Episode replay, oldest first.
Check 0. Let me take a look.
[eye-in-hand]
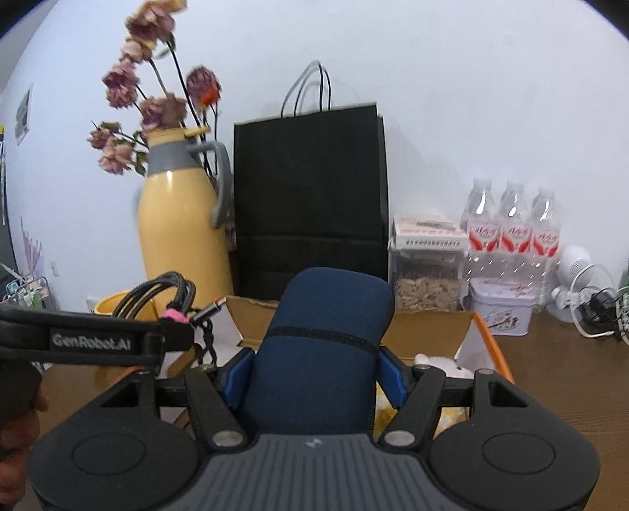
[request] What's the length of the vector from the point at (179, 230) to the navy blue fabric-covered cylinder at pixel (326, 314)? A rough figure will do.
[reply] Somewhere around 32 cm.
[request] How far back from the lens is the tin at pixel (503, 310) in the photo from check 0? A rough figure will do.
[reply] Depth: 36 cm.
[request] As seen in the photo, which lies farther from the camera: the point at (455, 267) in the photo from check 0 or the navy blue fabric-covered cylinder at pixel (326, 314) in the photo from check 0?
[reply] The point at (455, 267) in the photo from check 0 is the farther one.
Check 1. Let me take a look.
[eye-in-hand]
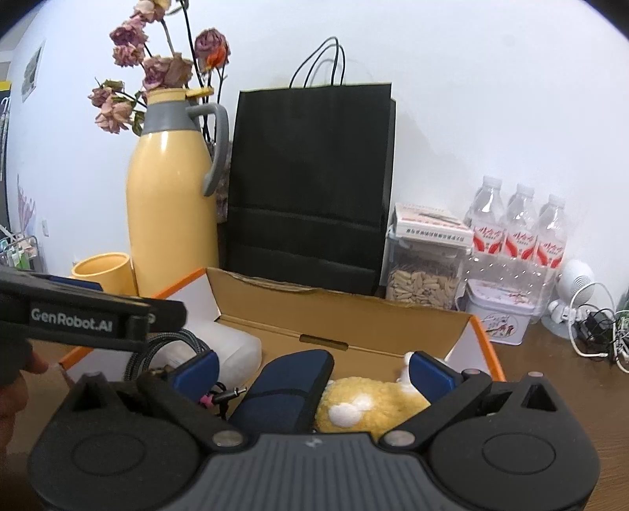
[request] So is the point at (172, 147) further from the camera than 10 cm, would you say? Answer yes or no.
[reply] Yes
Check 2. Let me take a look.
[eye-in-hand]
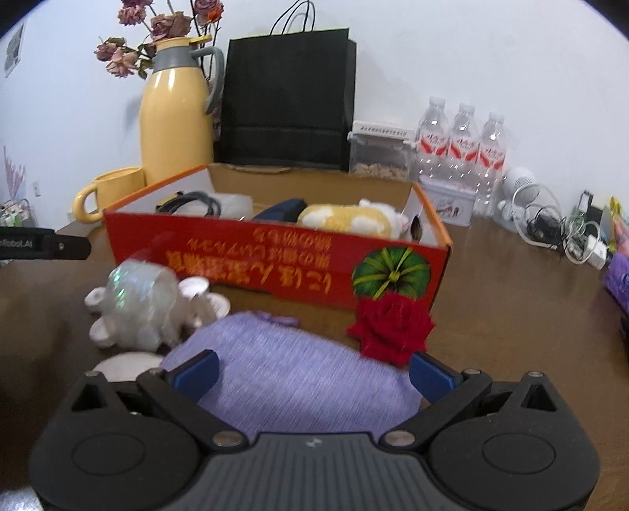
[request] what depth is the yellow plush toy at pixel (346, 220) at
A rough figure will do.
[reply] Roughly 28 cm from the viewpoint.
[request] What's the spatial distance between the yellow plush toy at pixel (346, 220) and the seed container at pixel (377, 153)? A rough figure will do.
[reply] Roughly 24 cm.
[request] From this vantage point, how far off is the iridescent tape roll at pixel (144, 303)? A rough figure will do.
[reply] Looks like 15 cm.
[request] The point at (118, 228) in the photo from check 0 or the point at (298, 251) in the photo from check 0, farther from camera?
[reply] The point at (118, 228) in the photo from check 0, by depth.
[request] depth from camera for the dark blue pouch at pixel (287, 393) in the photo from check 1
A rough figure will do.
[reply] That's 20 cm.
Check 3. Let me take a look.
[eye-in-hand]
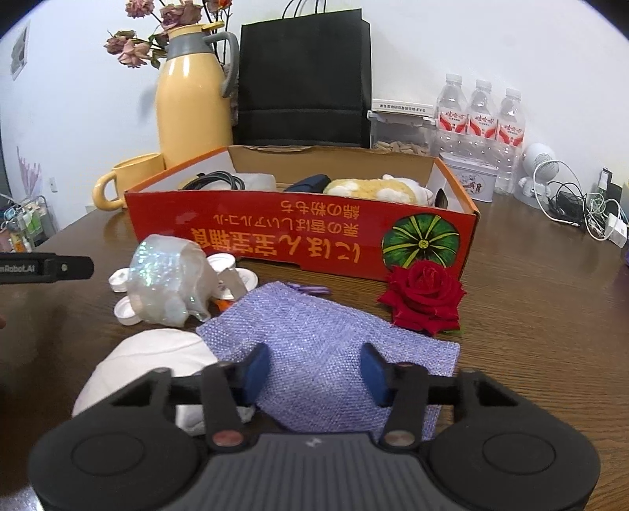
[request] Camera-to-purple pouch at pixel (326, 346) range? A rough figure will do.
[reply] It's about 16 cm away.
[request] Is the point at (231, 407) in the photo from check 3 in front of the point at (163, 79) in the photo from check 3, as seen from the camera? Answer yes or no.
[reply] Yes
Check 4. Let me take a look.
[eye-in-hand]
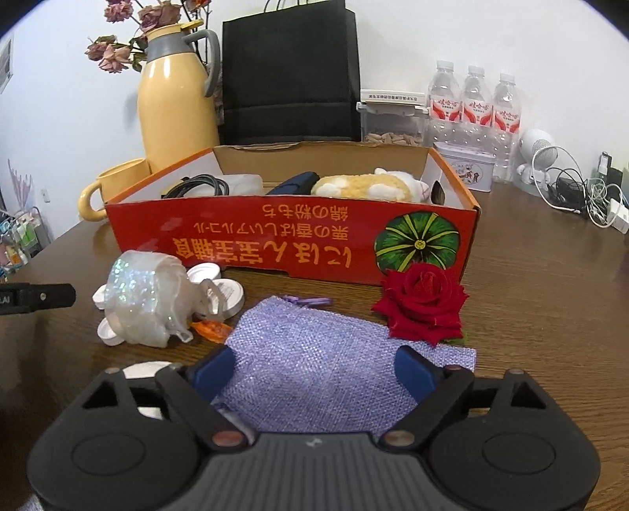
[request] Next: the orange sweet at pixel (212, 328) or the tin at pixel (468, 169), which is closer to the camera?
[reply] The orange sweet is closer to the camera.
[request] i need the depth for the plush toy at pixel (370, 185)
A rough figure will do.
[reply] Roughly 24 cm from the viewpoint.
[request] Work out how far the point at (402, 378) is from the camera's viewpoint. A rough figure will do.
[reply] Looks like 12 cm.
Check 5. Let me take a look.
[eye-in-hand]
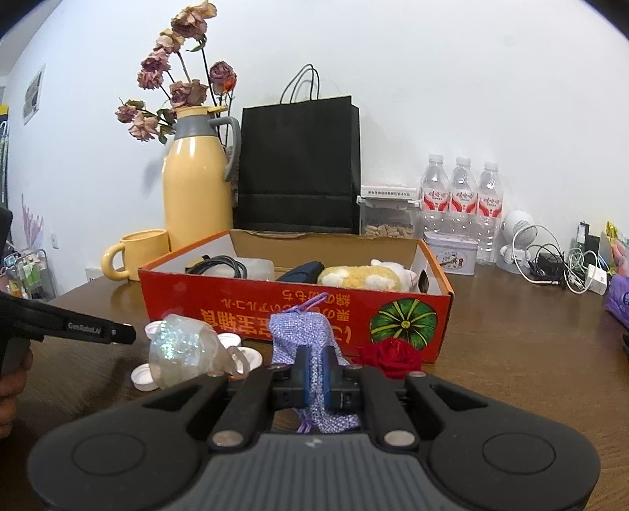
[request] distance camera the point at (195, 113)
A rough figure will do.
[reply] Depth: 44 cm.
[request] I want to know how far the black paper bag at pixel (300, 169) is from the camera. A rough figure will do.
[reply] It's 55 cm away.
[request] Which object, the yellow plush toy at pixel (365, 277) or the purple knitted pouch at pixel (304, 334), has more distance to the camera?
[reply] The yellow plush toy is the farther one.
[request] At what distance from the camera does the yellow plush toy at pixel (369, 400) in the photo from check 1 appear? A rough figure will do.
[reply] I'd estimate 19 cm.
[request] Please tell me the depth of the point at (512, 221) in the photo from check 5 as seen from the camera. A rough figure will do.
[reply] 50 cm.
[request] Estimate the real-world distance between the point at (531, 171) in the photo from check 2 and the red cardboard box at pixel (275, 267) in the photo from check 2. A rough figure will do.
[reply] ~60 cm
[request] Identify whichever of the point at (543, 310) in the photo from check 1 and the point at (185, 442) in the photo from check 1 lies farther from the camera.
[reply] The more distant is the point at (543, 310) in the photo from check 1.
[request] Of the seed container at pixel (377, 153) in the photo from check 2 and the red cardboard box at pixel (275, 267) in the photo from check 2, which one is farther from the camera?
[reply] Looks like the seed container.
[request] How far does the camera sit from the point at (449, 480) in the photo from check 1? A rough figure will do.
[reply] 4 cm, roughly.
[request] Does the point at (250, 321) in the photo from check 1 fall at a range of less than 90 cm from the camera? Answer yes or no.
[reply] Yes
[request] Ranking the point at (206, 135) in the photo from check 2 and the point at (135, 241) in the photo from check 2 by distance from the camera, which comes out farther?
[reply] The point at (206, 135) in the photo from check 2 lies farther out.
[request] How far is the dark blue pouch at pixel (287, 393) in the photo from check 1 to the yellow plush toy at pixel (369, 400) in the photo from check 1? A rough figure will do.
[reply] That's roughly 6 cm.
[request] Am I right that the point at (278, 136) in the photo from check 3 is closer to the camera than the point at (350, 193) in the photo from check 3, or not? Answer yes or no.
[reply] No
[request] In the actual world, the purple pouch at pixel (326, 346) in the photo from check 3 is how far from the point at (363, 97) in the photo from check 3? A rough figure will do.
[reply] About 45 cm.
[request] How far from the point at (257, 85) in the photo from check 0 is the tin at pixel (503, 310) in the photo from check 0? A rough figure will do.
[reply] My estimate is 60 cm.
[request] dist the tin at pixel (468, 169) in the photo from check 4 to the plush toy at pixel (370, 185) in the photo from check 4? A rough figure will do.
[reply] Roughly 27 cm.
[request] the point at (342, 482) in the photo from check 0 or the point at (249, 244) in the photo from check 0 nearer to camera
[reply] The point at (342, 482) in the photo from check 0 is the nearer one.
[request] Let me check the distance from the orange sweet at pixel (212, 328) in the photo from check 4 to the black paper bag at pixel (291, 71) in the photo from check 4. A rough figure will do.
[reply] About 46 cm.
